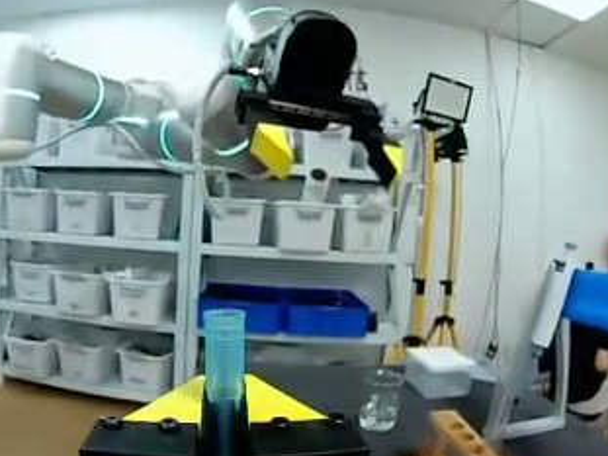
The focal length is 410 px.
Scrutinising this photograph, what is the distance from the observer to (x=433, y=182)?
2.000 meters

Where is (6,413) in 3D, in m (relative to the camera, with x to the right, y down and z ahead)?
(-1.486, 0.986, 1.562)

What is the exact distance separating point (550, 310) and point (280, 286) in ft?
7.045

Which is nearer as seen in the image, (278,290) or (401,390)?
(401,390)

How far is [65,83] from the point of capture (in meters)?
0.534

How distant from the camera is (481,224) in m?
2.678

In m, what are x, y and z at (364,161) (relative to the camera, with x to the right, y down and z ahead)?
(0.323, -0.345, 2.135)

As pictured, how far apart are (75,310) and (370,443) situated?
185.6 centimetres

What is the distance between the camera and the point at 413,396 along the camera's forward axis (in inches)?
28.56

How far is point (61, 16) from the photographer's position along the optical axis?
2.439 meters

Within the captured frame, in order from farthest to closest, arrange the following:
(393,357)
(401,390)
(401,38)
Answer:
(401,38) > (393,357) > (401,390)

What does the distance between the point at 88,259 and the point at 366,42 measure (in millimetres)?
2353

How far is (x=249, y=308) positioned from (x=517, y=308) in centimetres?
198.7

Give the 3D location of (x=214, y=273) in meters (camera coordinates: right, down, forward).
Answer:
(-0.557, 0.281, 2.520)

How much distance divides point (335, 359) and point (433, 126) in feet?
4.601

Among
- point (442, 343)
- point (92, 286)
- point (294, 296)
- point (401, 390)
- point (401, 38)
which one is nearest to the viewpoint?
point (401, 390)

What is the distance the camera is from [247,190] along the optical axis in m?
2.392

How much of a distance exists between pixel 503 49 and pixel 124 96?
3.043m

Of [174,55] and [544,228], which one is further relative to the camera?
[544,228]

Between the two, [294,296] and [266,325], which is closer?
[266,325]

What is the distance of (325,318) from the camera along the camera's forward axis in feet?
6.501

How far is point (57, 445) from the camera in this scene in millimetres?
1440

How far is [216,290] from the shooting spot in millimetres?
2355
